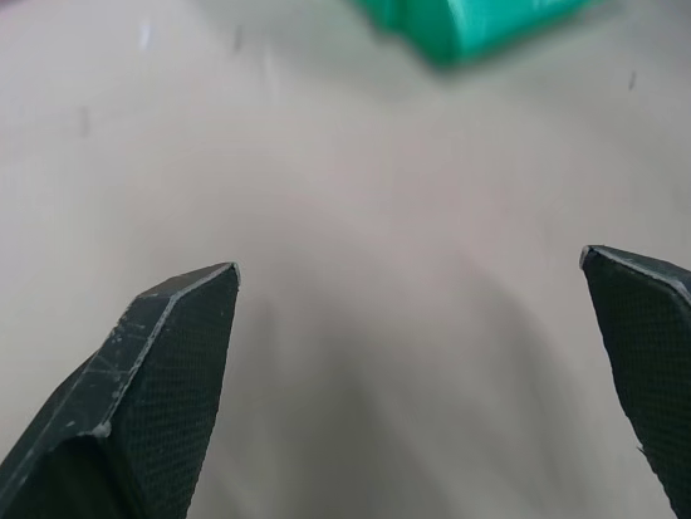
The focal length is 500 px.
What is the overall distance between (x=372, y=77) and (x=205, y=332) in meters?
0.161

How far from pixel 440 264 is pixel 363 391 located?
0.047 meters

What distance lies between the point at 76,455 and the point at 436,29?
194mm

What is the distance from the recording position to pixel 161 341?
6.8 cm

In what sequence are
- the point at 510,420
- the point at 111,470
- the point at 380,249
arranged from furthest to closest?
the point at 380,249 → the point at 510,420 → the point at 111,470

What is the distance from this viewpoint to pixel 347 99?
20.5cm

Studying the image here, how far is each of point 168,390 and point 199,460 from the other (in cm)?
1.7

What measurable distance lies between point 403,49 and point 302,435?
0.575ft

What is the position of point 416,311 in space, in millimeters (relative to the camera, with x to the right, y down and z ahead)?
(21, 15, 145)

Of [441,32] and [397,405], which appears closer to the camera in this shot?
[397,405]

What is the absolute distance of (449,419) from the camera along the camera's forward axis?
12.6cm

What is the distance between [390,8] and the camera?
0.211 m

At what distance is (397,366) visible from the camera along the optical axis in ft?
0.445

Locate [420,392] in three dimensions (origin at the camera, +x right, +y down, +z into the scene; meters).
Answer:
(0.020, 0.035, 0.131)

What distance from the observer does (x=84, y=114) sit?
0.204 meters

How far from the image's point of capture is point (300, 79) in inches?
8.34

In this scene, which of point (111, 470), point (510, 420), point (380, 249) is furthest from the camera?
point (380, 249)

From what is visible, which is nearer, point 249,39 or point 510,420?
point 510,420

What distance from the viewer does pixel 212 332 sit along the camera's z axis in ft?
0.289

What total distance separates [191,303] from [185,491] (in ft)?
0.091

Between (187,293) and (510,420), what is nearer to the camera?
(187,293)

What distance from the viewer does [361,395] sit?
0.431 ft

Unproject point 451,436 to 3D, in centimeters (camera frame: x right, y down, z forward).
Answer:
(2.7, 4.4, 12.3)
